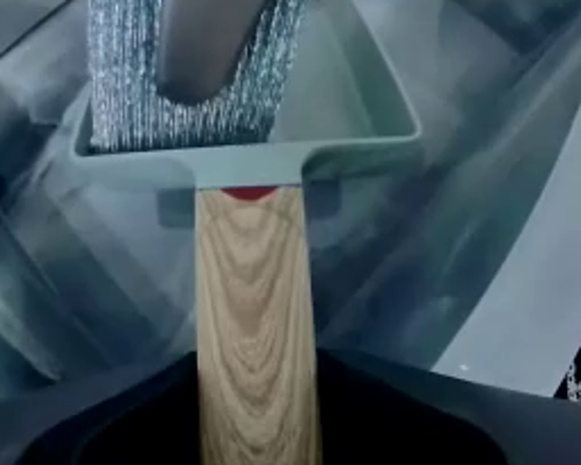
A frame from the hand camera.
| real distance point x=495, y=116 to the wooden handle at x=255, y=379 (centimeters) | 26.1 |
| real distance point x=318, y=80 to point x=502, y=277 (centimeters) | 17.3 |
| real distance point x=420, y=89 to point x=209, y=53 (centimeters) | 19.8 |
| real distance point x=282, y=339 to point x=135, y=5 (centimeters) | 11.7 |
